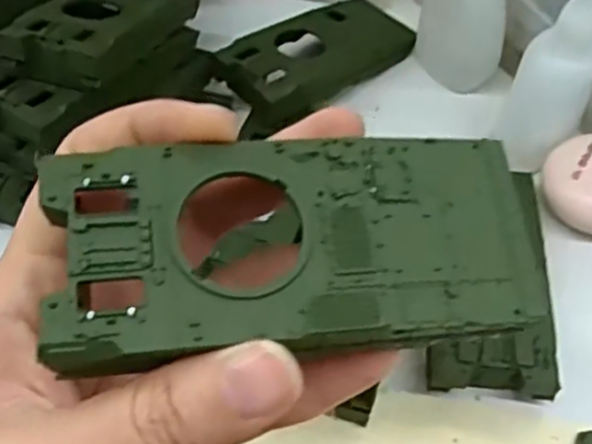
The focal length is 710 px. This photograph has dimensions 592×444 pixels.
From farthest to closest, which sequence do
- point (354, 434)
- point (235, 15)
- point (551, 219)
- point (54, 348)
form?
point (235, 15) > point (551, 219) > point (354, 434) > point (54, 348)

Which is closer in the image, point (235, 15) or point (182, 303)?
point (182, 303)

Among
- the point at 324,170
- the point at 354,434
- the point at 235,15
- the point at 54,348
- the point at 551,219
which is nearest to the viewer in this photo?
the point at 54,348

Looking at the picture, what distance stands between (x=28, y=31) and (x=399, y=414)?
210 millimetres

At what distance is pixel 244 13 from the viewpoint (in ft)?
1.435

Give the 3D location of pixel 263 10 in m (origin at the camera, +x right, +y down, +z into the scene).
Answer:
(-0.020, -0.130, 0.442)

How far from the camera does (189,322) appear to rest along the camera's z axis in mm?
137

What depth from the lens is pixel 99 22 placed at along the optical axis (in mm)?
299

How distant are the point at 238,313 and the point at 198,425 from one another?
23 millimetres

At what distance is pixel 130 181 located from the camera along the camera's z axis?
14.8 centimetres

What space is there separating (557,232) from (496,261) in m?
0.166

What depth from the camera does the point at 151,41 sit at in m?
0.319

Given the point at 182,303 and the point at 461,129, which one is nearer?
the point at 182,303

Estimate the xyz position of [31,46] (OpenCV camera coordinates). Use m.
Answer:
(-0.106, -0.070, 0.285)

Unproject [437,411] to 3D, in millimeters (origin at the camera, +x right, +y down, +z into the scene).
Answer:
(54, 72, 268)

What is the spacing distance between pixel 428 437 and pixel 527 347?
0.049 m

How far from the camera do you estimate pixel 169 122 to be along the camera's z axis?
0.154m

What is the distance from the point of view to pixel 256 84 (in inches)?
12.88

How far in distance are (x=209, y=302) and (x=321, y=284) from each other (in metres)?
0.023

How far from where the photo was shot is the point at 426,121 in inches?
14.19

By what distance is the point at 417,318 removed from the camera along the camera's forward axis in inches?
5.73

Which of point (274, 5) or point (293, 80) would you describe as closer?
point (293, 80)
